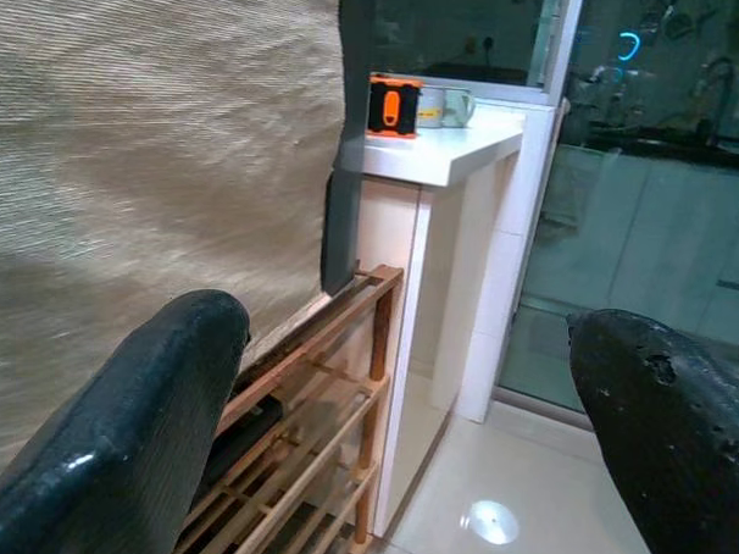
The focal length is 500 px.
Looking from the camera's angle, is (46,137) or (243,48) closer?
(46,137)

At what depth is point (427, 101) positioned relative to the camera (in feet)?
2.99

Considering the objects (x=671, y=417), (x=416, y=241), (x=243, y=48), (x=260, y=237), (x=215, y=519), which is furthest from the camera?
(x=416, y=241)

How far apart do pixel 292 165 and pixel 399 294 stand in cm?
35.6

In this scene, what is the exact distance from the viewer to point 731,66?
1037 millimetres

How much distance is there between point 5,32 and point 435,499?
1.05 meters

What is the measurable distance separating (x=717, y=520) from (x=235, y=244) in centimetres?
32.8

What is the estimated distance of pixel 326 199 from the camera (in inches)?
18.56

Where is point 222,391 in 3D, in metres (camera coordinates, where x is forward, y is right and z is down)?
(0.090, -0.027, 0.021)

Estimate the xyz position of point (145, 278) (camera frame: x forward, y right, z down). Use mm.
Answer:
(284, -131, 1)

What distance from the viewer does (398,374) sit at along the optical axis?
30.43 inches

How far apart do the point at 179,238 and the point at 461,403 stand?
1084mm

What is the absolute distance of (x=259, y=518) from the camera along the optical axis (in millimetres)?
551

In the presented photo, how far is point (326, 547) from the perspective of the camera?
29.75 inches

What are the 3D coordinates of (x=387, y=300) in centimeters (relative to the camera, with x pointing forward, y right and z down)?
(69.3, 2.4, 3.4)

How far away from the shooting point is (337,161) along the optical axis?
462mm

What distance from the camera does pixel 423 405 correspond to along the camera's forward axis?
3.066 ft

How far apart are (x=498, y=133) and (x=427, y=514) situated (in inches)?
30.28

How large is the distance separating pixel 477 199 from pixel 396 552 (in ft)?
2.23

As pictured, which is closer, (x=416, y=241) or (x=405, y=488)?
(x=416, y=241)

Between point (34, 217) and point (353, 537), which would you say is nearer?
point (34, 217)

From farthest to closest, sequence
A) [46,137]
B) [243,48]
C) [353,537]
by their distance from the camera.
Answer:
[353,537], [243,48], [46,137]

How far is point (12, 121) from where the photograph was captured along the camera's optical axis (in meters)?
0.21
